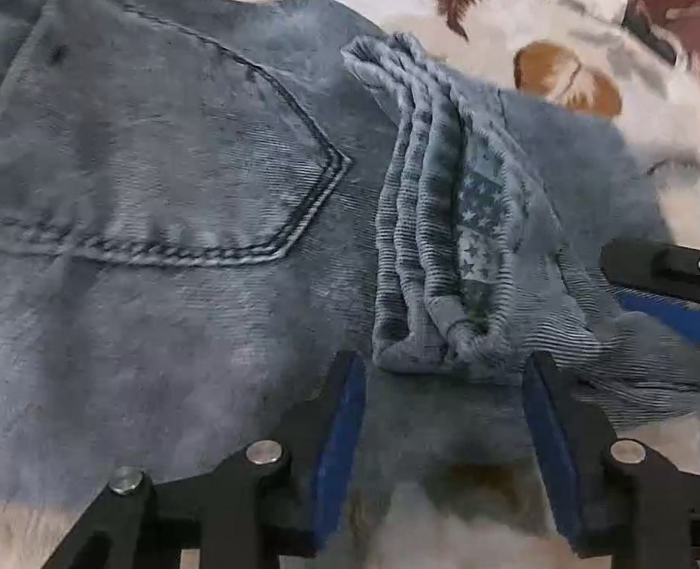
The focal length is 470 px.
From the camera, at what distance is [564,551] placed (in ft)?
0.47

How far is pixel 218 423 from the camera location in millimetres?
119

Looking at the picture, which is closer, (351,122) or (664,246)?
(664,246)

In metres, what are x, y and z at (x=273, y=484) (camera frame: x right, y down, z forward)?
(-0.014, 0.035, 0.077)

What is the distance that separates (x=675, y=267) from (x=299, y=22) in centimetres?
19.9

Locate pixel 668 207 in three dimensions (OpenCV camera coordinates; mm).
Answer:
(247, -58, 303)

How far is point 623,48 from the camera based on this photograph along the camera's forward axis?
47.1 cm

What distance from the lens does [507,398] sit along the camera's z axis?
0.15m

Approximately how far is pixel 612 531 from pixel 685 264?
0.11m

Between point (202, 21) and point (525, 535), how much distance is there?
0.25 meters

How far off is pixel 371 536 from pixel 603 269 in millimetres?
120

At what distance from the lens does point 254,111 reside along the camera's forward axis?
168 mm

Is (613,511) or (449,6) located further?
(449,6)

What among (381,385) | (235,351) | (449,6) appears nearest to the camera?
(235,351)

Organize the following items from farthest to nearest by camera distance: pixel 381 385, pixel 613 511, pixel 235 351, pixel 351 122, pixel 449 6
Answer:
pixel 449 6 → pixel 351 122 → pixel 381 385 → pixel 235 351 → pixel 613 511

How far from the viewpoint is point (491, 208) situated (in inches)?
5.39

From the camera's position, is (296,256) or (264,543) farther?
(296,256)

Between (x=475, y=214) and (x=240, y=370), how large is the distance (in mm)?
84

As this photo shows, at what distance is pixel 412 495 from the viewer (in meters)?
0.14

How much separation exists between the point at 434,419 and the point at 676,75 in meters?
0.64

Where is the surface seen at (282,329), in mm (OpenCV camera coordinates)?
(-20, 13, 139)

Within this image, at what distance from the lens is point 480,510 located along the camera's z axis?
14.3cm

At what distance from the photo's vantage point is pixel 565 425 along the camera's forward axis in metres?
0.08
